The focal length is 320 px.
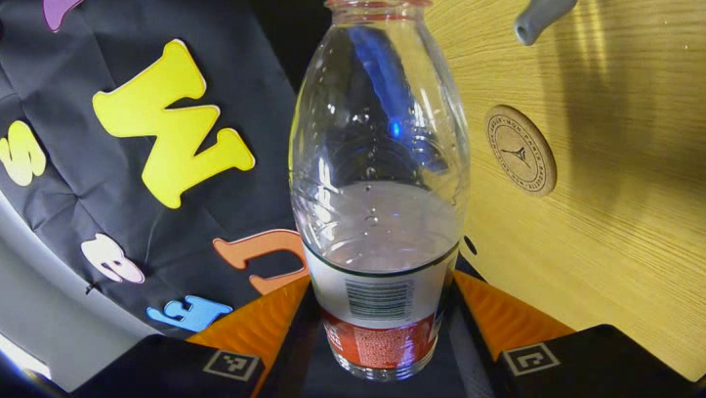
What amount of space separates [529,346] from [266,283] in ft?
2.655

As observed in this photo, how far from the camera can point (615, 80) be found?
11.2cm

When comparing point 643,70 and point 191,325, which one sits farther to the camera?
point 191,325

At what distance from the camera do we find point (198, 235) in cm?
71.4

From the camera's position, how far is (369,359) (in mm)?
128

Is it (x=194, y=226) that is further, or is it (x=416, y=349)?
(x=194, y=226)

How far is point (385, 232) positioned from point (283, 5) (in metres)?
0.602

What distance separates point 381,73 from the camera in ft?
0.261

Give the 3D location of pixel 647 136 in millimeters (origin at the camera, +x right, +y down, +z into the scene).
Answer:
(160, -30, 110)

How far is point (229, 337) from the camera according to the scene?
0.095 m

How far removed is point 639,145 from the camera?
119 millimetres

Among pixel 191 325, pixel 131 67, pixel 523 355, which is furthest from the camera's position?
pixel 191 325

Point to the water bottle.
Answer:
(379,161)

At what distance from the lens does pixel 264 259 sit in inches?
29.88

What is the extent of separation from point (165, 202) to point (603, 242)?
2.619ft

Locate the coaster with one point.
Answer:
(520,150)

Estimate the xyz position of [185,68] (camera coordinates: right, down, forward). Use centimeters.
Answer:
(-35.5, -28.1, 52.2)

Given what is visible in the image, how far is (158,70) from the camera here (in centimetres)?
51.6

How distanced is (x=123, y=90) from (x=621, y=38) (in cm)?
80.2
